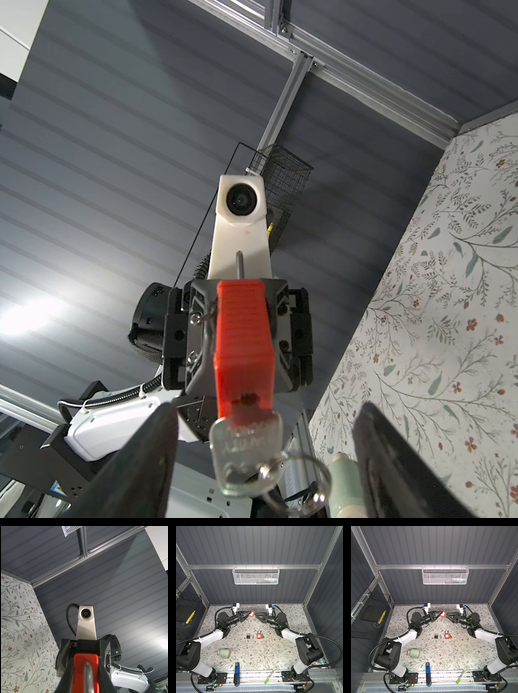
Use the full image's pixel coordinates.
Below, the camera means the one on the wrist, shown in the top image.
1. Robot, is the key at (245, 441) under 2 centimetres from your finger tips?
Yes.
